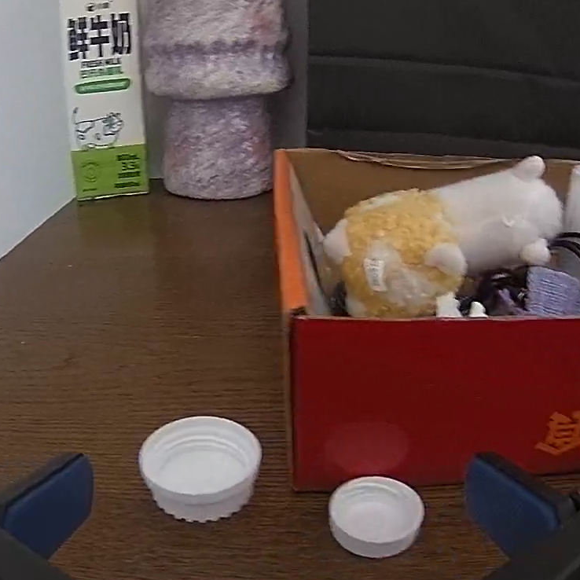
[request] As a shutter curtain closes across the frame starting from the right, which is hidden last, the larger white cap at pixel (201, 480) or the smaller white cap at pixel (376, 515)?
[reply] the larger white cap
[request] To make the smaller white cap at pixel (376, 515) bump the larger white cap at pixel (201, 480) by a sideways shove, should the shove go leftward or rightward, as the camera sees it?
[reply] leftward
